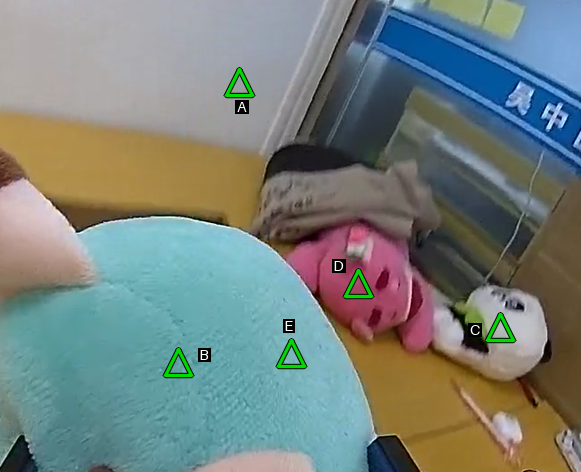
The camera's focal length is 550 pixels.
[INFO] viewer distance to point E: 10.6 cm
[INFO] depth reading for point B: 9.4 cm
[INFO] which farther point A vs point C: point A
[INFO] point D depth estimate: 69.6 cm
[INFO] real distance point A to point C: 73.9 cm
